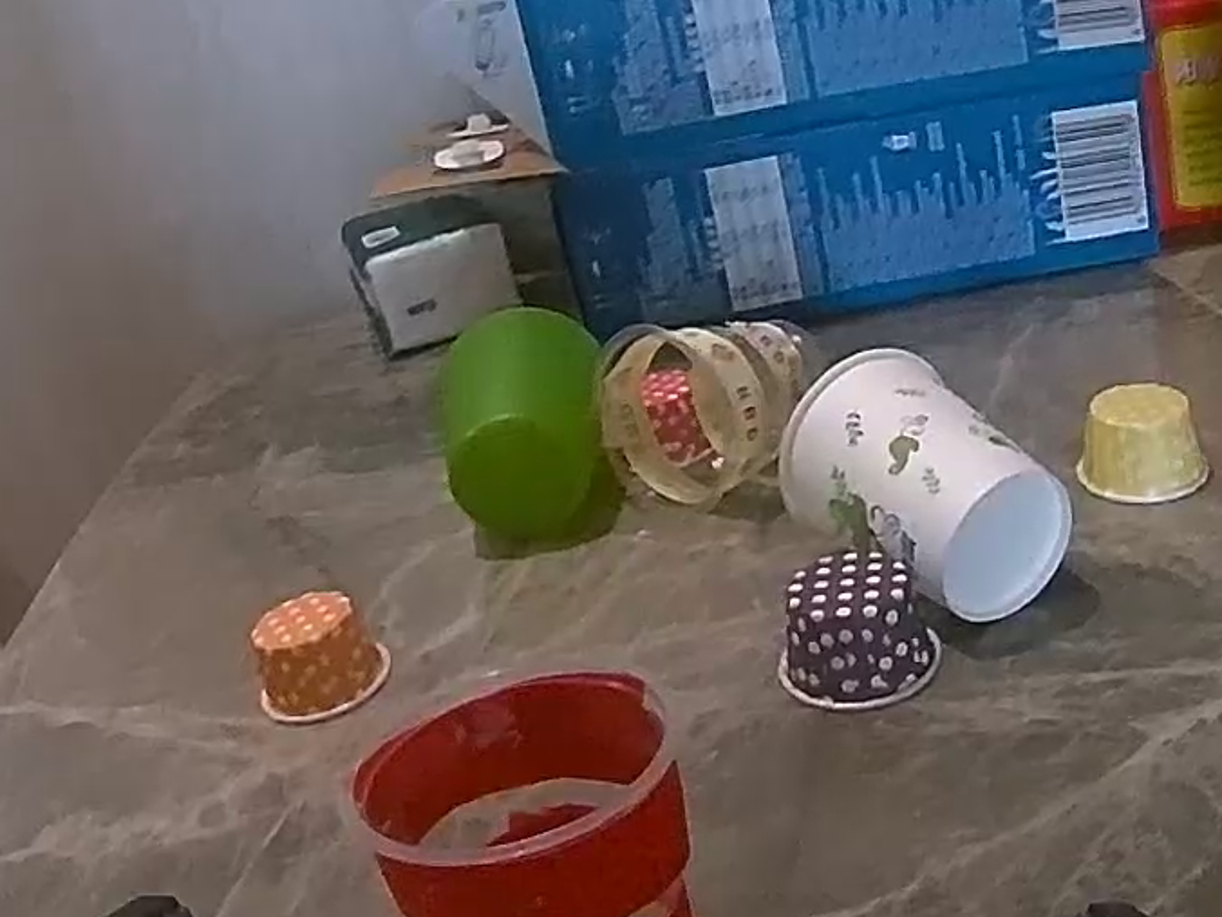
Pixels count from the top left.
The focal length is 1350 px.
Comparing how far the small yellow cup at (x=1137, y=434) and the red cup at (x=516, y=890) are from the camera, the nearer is the red cup.
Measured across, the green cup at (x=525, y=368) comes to 0.062 meters.
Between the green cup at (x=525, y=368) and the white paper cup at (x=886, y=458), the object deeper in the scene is the green cup.
